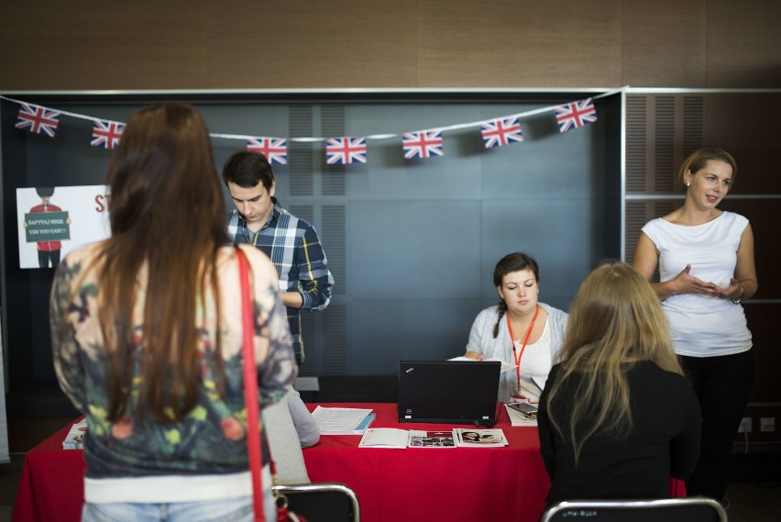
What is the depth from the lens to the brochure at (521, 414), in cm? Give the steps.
Edge pixels: (505, 408), (537, 408)
Physical size across the line of sight: about 10.9 cm
Size in pixels = 537 - 505 = 32 px
Focal length: about 680 px
Distance from the camera = focal length * physical size / size in pixels = 680 * 10.9 / 32 = 231.6 cm
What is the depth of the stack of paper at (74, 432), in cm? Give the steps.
Edge pixels: (83, 417), (77, 449)
Physical size across the line of sight: about 9.8 cm
Size in pixels = sqrt((83 - 77)^2 + (449 - 417)^2) = 33 px
Distance from the camera = focal length * physical size / size in pixels = 680 * 9.8 / 33 = 201.9 cm
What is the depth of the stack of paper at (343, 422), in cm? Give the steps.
Edge pixels: (312, 415), (374, 419)
Physical size across the line of sight: about 21.1 cm
Size in pixels = sqrt((374 - 312)^2 + (419 - 415)^2) = 62 px
Distance from the camera = focal length * physical size / size in pixels = 680 * 21.1 / 62 = 231.4 cm
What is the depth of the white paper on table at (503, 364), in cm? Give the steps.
Edge pixels: (457, 356), (513, 369)
Physical size across the line of sight: about 20.4 cm
Size in pixels = sqrt((513 - 457)^2 + (369 - 356)^2) = 57 px
Distance from the camera = focal length * physical size / size in pixels = 680 * 20.4 / 57 = 243.4 cm
